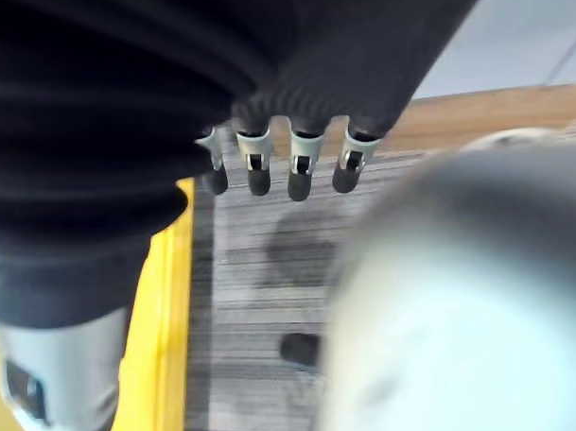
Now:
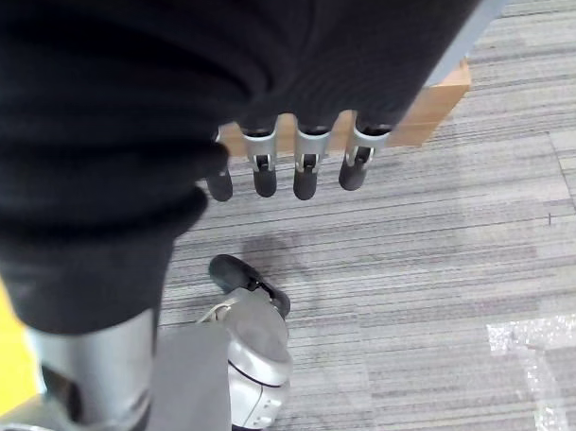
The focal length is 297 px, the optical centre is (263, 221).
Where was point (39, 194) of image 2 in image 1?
on the gripper
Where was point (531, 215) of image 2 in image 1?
out of view
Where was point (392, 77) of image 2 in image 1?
on the gripper
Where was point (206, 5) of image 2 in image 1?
on the gripper
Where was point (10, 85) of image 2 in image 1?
on the gripper
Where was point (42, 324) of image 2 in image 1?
on the gripper
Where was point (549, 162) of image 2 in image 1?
out of view
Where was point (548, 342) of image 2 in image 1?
out of view
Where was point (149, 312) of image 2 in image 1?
on the gripper
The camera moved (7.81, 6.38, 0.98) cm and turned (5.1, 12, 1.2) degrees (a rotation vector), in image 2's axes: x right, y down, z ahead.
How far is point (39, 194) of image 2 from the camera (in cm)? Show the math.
Same point in image 1: it moves with the camera, so can't triangulate
Estimated depth ≈ 5.1 cm
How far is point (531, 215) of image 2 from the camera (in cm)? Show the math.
Same point in image 1: out of view, so can't triangulate
Estimated depth ≈ 58.7 cm
